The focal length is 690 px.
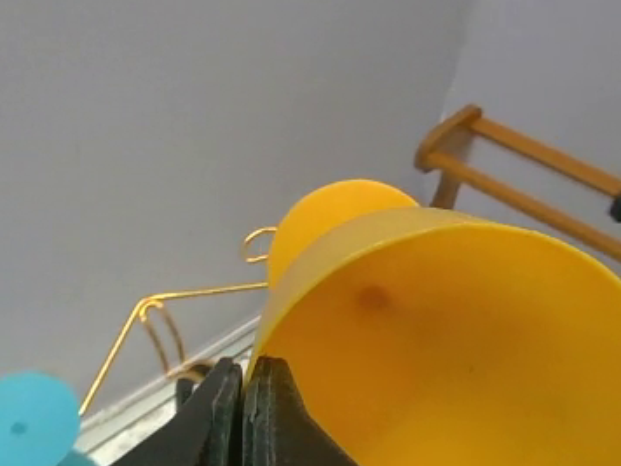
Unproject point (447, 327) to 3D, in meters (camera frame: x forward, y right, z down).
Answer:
(0.192, 0.038, 0.027)

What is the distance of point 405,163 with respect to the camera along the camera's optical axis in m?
0.953

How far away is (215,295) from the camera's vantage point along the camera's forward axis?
78.5 cm

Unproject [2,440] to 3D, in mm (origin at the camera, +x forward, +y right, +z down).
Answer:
(385, -181, 122)

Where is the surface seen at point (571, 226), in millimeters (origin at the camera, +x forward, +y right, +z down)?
(580, 217, -5)

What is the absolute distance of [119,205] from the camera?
61.0 cm

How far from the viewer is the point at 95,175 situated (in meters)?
0.573

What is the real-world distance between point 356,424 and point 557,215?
45.2cm

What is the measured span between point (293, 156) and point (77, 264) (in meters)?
0.268

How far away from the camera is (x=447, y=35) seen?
0.858 m

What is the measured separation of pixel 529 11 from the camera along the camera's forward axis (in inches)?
32.51

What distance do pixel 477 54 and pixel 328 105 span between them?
0.251 m

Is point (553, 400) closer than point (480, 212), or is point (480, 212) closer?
point (553, 400)

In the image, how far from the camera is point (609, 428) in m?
0.156

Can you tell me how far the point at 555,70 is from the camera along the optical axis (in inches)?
32.72

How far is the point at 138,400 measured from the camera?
753 mm

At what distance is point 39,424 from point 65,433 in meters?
0.018

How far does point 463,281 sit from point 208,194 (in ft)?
1.730

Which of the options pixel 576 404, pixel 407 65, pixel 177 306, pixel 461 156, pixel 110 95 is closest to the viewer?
pixel 576 404

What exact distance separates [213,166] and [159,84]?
12.0 cm

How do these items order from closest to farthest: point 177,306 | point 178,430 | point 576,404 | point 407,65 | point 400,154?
point 178,430 < point 576,404 < point 177,306 < point 407,65 < point 400,154

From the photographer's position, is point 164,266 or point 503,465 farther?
point 164,266

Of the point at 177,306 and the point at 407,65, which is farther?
the point at 407,65
